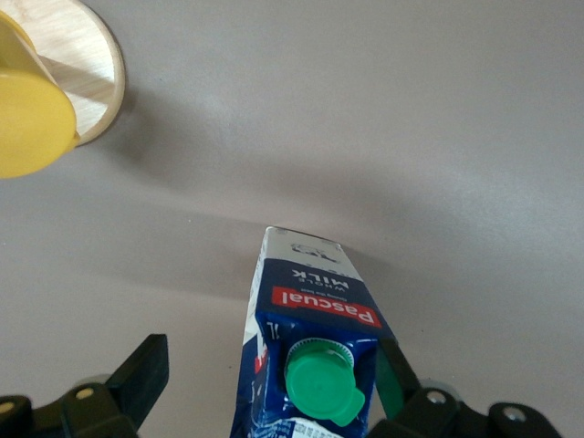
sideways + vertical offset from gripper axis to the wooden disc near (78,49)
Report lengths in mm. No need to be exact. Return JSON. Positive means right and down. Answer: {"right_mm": -177, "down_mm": -199}
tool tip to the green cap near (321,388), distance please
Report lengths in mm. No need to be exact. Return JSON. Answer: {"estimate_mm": 26}
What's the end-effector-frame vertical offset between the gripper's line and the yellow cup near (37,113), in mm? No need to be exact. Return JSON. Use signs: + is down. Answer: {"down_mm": -118}
